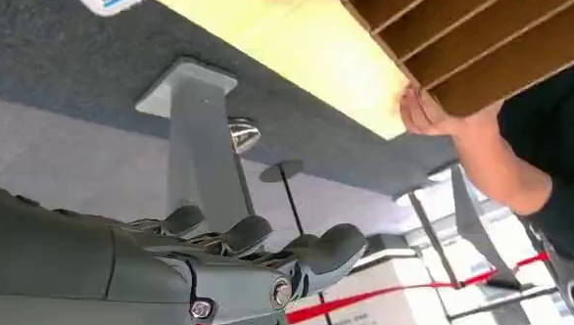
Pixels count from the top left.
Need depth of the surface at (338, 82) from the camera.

45.4 centimetres

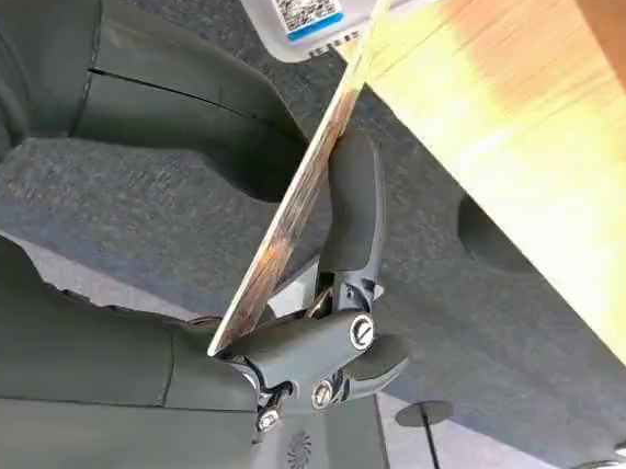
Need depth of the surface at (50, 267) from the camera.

136.7 centimetres

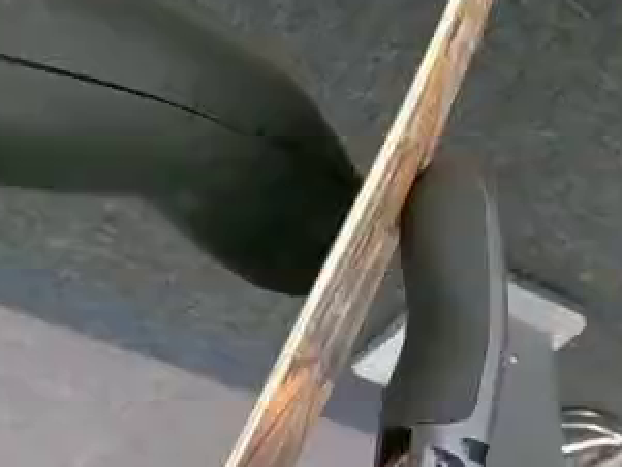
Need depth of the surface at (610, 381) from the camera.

167.3 centimetres

